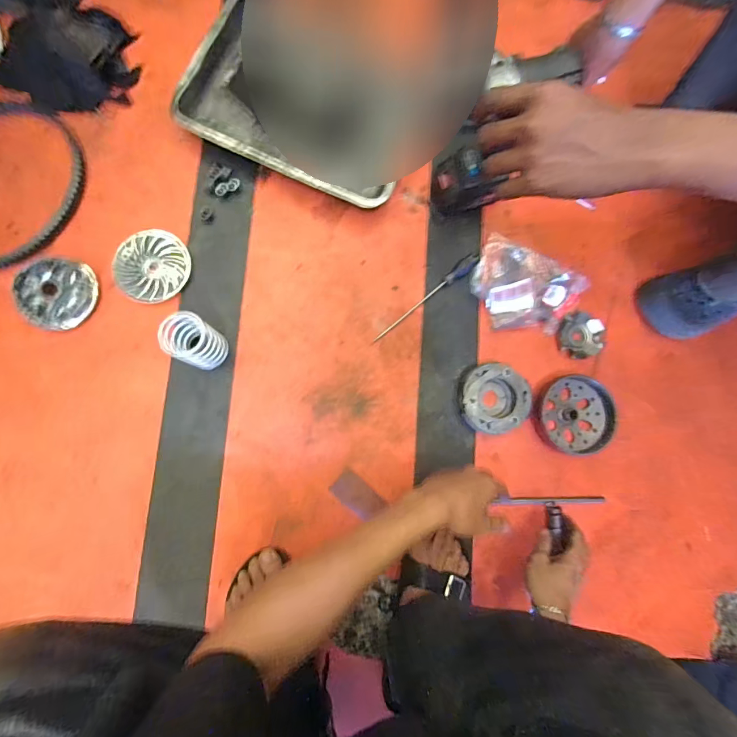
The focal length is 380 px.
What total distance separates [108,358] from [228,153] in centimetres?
39.6

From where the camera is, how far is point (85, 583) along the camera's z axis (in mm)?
558

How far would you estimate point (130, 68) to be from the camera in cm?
65.7

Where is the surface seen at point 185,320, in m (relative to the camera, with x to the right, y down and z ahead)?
(-0.251, -0.065, 0.515)

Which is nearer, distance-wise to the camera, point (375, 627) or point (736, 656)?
point (375, 627)

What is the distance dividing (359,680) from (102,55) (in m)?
1.063

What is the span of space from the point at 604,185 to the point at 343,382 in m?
0.436

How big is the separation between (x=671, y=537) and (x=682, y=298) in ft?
1.381

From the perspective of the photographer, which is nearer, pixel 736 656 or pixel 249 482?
pixel 249 482

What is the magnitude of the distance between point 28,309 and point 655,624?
113.5 cm

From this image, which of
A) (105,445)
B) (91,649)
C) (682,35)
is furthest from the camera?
(682,35)

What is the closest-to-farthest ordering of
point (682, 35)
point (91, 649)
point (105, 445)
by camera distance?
point (91, 649), point (105, 445), point (682, 35)

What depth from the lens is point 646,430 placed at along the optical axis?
69.4 cm

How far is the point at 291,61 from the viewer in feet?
2.176

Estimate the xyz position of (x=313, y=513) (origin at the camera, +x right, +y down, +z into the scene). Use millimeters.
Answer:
(-86, 228, 592)

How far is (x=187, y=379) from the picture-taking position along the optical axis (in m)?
0.595

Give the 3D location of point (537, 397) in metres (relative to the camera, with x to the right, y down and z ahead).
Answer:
(0.284, 0.048, 0.635)

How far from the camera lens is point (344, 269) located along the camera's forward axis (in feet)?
2.134

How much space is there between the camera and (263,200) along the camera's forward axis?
0.651 m

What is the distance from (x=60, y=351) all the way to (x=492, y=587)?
0.787 meters

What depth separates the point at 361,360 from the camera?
0.639 meters

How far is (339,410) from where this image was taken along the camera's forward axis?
62.4 cm

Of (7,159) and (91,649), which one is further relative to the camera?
(7,159)
